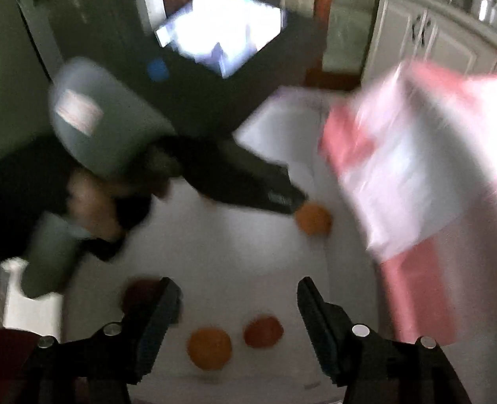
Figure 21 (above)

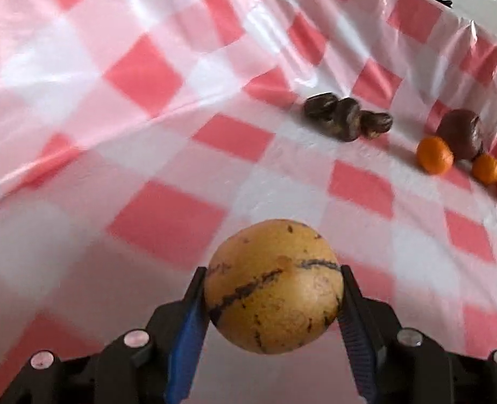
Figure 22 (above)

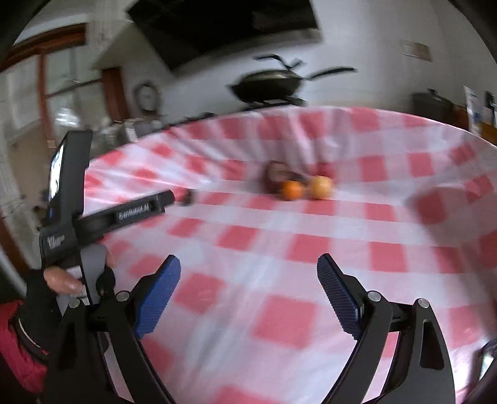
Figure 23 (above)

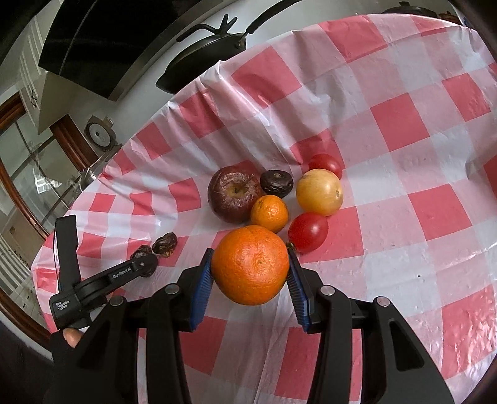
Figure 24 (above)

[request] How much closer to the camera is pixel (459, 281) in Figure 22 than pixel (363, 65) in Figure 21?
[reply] 99.8 centimeters
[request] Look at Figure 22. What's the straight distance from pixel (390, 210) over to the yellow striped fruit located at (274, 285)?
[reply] 18.9 centimeters
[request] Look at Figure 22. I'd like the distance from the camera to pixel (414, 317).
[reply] 17.2 centimeters
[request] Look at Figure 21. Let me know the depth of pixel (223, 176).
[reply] 9.4 centimeters
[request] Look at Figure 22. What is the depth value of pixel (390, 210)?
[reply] 24.6 centimeters
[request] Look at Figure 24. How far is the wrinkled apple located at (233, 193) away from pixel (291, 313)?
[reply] 13.4 centimeters
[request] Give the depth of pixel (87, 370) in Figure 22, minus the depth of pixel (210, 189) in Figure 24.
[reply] -13.9 centimeters
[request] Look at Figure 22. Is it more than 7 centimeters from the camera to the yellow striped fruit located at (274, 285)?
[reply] yes
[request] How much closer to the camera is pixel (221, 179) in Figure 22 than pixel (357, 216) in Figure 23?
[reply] 6.7 centimeters
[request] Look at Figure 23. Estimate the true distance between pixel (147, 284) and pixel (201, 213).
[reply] 31.7 centimeters
